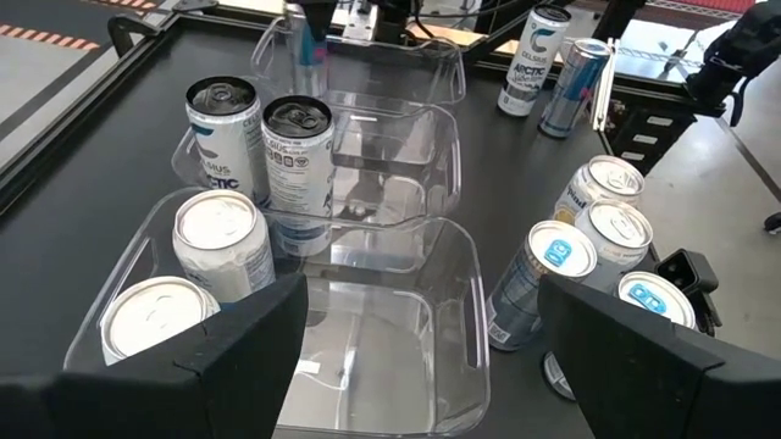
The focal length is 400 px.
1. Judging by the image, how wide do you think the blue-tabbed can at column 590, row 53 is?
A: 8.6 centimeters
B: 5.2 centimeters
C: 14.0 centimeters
B
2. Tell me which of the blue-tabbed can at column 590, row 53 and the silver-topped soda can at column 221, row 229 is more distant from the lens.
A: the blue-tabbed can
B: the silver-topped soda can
A
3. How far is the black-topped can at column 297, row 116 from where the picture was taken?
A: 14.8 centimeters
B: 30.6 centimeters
B
